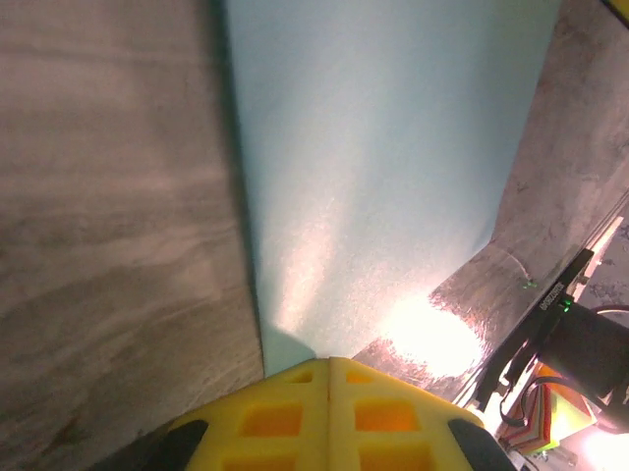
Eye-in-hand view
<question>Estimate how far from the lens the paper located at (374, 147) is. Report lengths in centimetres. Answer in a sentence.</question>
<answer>The paper located at (374, 147) has a depth from the camera of 7.0 centimetres.</answer>
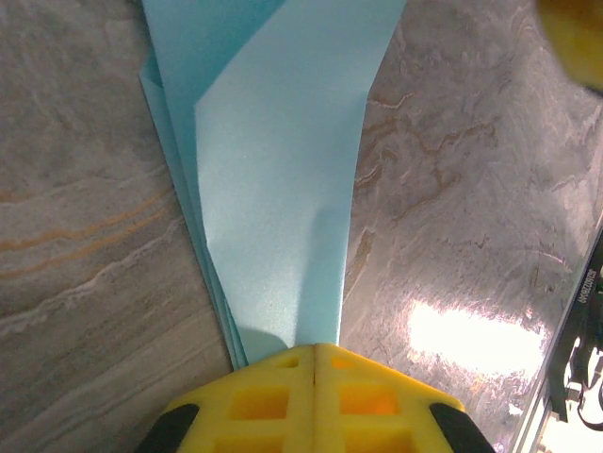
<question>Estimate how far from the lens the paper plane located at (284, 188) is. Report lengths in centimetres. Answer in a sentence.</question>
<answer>The paper plane located at (284, 188) has a depth from the camera of 8.4 centimetres.</answer>
